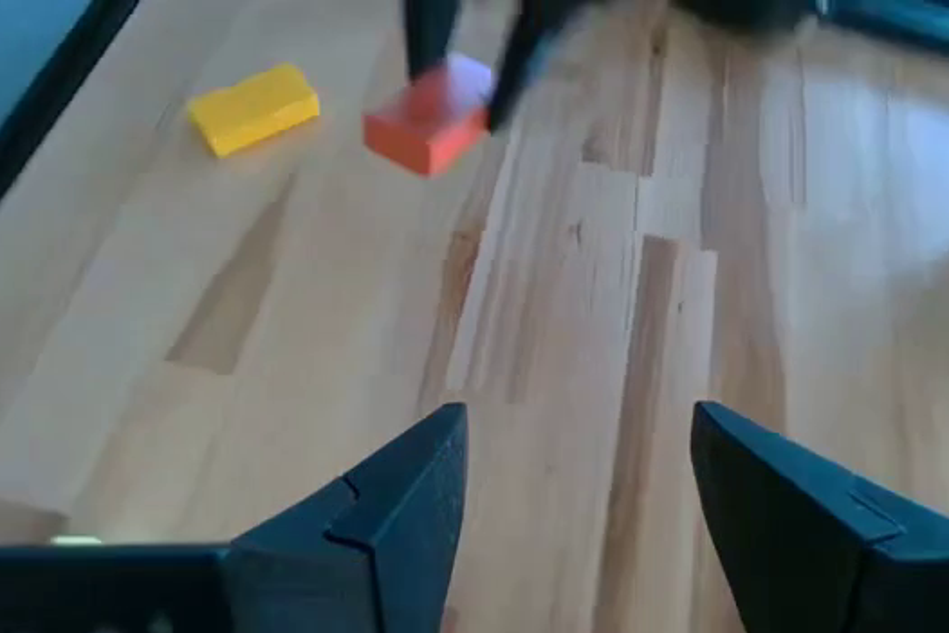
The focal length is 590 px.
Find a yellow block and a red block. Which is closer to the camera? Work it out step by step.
Yellow block: pixel (240, 114), depth ~ 30.5 cm
Red block: pixel (430, 125), depth ~ 21.7 cm
Depths: 21.7 < 30.5
Closer to the camera: red block
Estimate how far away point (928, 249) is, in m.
0.369
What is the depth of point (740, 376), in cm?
31.2
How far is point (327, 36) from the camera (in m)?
0.357
